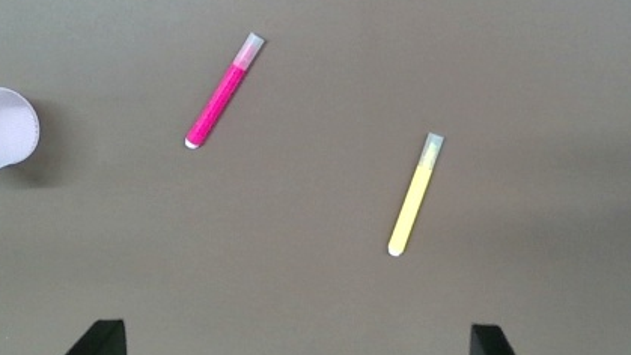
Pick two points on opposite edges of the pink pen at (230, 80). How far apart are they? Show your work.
True size ≈ 13.5 cm
Edges: (189, 148), (258, 37)
Size in pixels = √((258 − 189)² + (148 − 37)²) = 131 px
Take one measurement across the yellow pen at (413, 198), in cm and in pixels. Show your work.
True size ≈ 13.5 cm
Edges: (393, 256), (437, 134)
Size in pixels = √((437 − 393)² + (256 − 134)²) = 130 px
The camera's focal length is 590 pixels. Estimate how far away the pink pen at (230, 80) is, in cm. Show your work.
Depth = focal length × true size / size in pixels = 590 × 13.5 / 131 = 60.8 cm
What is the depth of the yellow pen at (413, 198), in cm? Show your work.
Depth = focal length × true size / size in pixels = 590 × 13.5 / 130 = 61.3 cm
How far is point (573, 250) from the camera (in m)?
0.600
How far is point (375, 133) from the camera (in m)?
0.591
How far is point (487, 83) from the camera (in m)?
0.576
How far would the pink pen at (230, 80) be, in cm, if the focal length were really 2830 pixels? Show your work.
Depth = focal length × true size / size in pixels = 2830 × 13.5 / 131 = 291.6 cm
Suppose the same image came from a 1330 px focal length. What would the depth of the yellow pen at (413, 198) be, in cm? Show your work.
Depth = focal length × true size / size in pixels = 1330 × 13.5 / 130 = 138.1 cm
